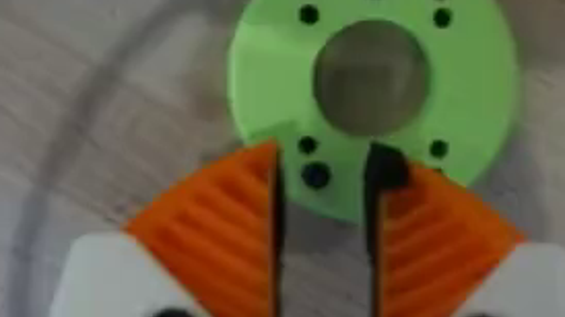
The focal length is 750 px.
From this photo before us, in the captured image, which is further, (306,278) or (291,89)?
(306,278)

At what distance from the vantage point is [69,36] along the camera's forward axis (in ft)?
0.80

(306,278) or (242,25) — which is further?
(306,278)

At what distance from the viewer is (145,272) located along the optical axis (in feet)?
0.50

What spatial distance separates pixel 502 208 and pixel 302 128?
0.07 metres

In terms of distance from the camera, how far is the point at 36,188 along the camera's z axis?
0.25 m

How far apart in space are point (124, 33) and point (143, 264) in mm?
111

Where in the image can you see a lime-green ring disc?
(376, 79)

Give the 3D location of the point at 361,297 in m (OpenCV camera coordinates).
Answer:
(0.027, 0.047, 0.256)

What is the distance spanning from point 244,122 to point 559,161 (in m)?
0.10

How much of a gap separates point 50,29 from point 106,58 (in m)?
0.02

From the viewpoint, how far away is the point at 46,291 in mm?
259

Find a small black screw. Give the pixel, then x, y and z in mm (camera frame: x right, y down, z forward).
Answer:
[316,175], at (11, 5, 235)

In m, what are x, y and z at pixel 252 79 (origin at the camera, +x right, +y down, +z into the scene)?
(-0.009, -0.024, 0.226)

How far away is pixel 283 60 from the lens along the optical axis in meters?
0.23

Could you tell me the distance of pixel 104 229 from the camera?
255 mm

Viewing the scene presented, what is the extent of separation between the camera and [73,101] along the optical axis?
0.814ft

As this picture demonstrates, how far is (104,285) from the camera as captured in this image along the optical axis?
150 mm
